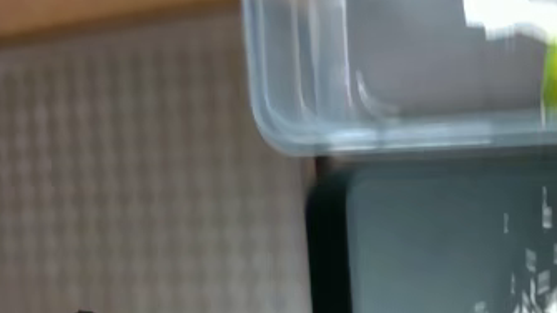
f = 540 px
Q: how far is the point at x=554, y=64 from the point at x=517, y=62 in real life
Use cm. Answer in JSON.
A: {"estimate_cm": 1.9}
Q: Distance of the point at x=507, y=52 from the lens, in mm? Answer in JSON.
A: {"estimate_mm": 268}
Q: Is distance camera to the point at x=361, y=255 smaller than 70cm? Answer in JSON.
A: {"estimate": true}
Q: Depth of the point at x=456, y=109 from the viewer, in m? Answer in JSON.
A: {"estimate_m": 0.282}
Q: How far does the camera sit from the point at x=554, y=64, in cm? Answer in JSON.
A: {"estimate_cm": 25.4}
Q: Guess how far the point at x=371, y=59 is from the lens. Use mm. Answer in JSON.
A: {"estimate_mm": 302}
